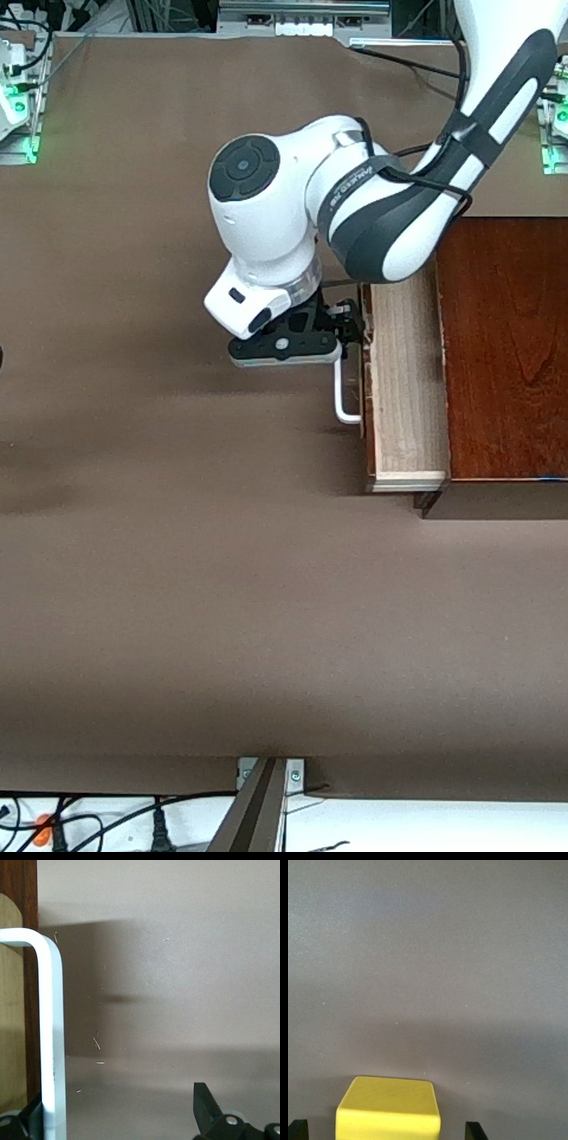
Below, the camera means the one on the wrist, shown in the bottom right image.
What's the fingertip-to-target distance if the target is the yellow block seen at (388, 1138)? Tell me briefly. The distance separating the yellow block seen at (388, 1138) from the fingertips is 3.5cm.
